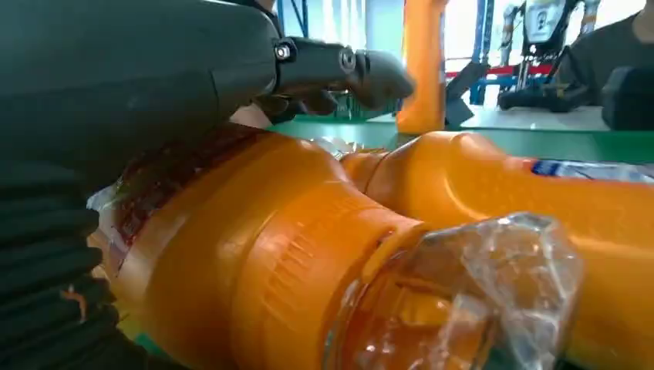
<question>How far does the spot at pixel (412, 27) lie from the point of view of this shot? Answer in a sentence.</question>
<answer>The range from the camera to the spot at pixel (412, 27) is 17.5 inches.</answer>
<question>Report the point-to-point distance between the spot at pixel (412, 27) and the spot at pixel (436, 25). Answer in a sentence.</question>
<answer>Between the spot at pixel (412, 27) and the spot at pixel (436, 25), the distance is 1.2 inches.</answer>
<question>What distance separates the spot at pixel (436, 25) from the camera? Answer in a sentence.</question>
<answer>From the lens, the spot at pixel (436, 25) is about 17.2 inches away.</answer>
